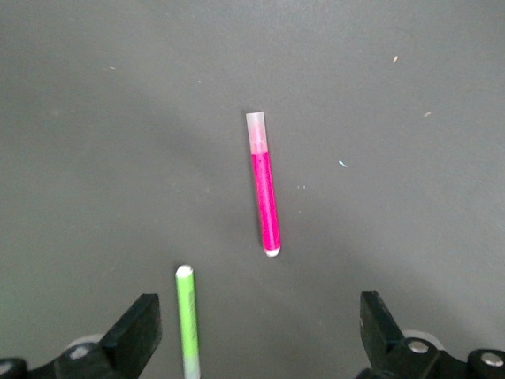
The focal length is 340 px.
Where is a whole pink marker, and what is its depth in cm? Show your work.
Location: (263, 184)
Endpoints: (254, 112), (273, 256)
Span in pixels = √((273 − 254)² + (256 − 112)²) = 145 px
True span ≈ 13.4 cm
Distance from the camera = focal length × true span ÷ span in pixels = 340 × 13.4 ÷ 145 = 31.4 cm
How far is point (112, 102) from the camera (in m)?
0.31
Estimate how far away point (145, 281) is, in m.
0.35
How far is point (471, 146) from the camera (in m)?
0.30
